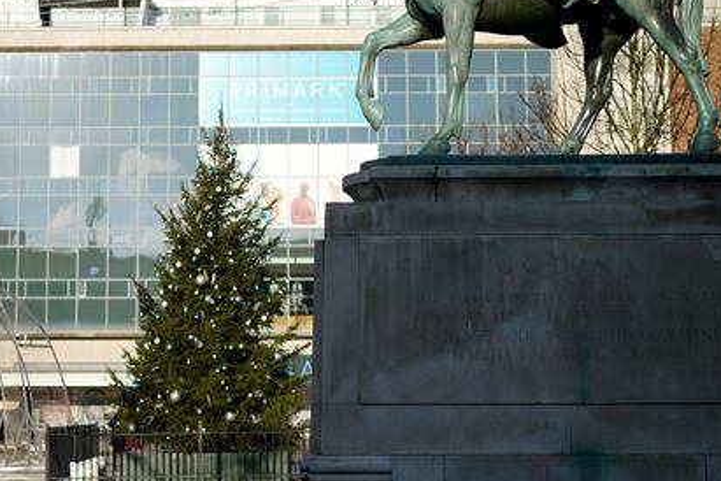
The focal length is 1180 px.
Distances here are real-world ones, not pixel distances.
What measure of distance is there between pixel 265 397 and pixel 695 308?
680 inches

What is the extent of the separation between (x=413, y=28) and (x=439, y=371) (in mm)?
3137

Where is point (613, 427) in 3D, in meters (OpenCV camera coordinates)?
(1.81, 1.34, 8.59)

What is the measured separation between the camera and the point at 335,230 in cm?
890

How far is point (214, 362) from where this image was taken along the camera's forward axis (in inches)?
982

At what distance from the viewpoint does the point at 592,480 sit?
8.42 metres

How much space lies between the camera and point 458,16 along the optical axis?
9.63 meters

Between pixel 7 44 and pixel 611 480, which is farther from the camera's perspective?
pixel 7 44

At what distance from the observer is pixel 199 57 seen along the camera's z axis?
2216 inches

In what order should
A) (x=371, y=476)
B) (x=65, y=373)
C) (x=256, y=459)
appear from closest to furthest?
1. (x=371, y=476)
2. (x=256, y=459)
3. (x=65, y=373)

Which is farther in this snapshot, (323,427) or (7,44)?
(7,44)

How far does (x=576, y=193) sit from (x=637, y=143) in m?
16.3

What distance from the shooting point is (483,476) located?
8.38 metres

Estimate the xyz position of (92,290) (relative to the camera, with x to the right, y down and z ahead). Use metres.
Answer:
(-12.58, 2.34, 54.51)

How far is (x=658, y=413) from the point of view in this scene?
340 inches

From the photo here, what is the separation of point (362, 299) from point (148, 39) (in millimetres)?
49632

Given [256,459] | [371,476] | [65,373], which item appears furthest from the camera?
[65,373]

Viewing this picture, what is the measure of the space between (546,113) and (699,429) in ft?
75.7

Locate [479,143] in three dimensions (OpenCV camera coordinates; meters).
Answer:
(4.82, -3.96, 47.95)

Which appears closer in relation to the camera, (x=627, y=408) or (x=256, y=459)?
(x=627, y=408)

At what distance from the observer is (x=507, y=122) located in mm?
53260

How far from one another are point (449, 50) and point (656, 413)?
327cm

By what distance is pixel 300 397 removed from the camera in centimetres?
2545
